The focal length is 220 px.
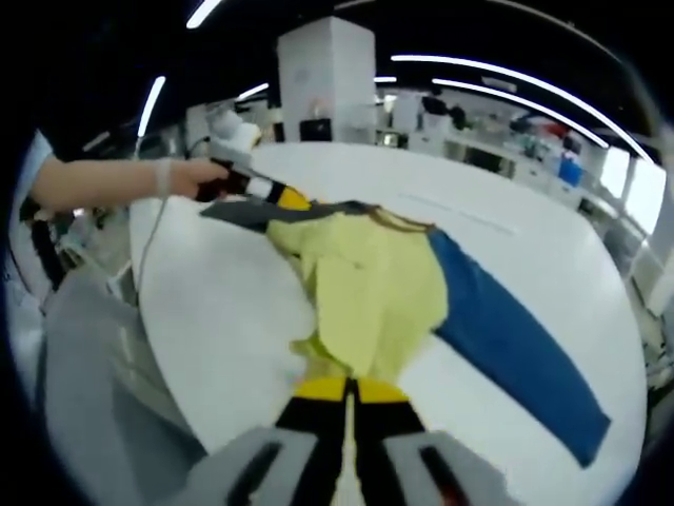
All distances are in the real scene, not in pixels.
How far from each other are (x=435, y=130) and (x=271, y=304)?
8.354ft

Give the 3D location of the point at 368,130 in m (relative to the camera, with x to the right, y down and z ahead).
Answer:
(0.317, -2.098, 2.762)

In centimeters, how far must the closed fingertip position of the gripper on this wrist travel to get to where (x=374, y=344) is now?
8.4

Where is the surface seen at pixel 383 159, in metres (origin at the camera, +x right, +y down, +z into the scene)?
(0.152, -0.459, 0.809)

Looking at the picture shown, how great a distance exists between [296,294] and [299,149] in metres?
1.132

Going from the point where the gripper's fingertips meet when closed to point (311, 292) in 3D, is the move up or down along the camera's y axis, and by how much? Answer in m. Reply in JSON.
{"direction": "up", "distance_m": 0.030}

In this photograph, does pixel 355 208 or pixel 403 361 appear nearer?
pixel 403 361

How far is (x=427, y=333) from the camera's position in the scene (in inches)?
8.66

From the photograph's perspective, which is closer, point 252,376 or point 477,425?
point 477,425

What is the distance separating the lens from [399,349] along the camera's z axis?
0.206m

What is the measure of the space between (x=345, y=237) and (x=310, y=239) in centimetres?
5.8

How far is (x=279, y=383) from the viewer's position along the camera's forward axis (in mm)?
183

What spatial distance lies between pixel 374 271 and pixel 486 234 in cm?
26.3

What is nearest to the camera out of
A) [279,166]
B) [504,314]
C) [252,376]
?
[252,376]

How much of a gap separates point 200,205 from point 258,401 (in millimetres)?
625

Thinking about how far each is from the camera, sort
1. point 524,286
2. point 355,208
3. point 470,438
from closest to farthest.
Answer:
point 470,438
point 524,286
point 355,208

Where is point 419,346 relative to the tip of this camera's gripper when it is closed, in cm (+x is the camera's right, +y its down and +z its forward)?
(6.4, 2.1, 8.2)

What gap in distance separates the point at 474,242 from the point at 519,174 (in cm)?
210.2

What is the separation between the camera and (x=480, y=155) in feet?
7.925

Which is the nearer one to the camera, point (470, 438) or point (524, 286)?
point (470, 438)

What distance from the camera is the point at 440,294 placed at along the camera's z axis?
0.253 meters

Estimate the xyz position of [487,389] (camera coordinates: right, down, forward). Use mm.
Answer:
(139, 116, 163)

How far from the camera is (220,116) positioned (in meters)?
0.213

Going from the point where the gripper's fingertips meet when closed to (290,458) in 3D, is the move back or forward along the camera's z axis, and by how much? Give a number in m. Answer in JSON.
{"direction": "back", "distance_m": 0.081}

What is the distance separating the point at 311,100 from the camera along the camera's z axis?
7.387 ft

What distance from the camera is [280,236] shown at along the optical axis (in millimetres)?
350

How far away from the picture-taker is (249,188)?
0.280 meters
